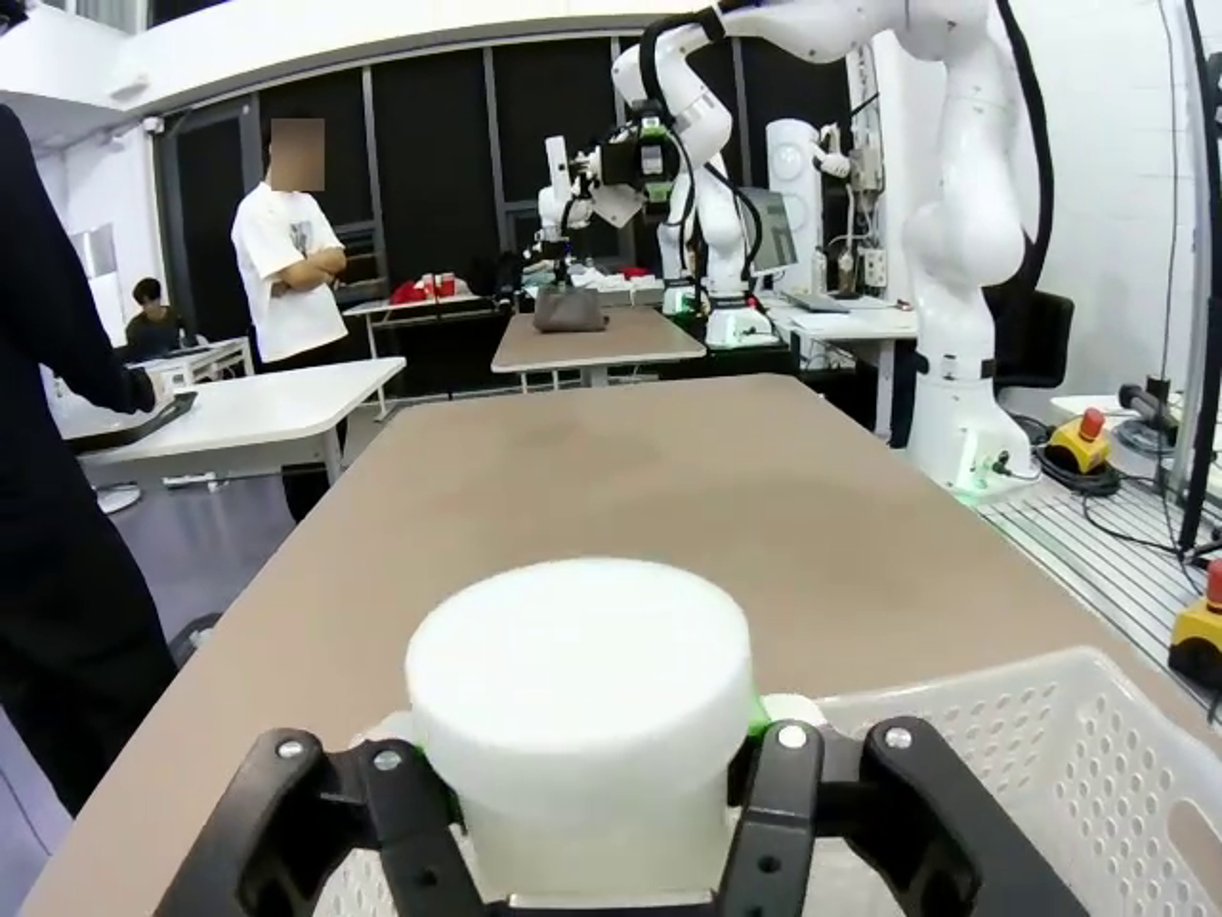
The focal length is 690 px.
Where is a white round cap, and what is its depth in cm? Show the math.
Location: (579, 688)
Endpoints: (417, 722), (750, 653)
Size in pixels = √((750 − 417)² + (722 − 653)²) = 340 px
Physical size ≈ 5.0 cm
Depth = focal length × physical size / size in pixels = 690 × 5.0 / 340 = 10.1 cm
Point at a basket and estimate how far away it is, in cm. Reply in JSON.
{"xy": [1083, 763], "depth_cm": 21.3}
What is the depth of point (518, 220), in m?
4.851
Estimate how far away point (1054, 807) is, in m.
0.226
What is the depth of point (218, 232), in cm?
460.2
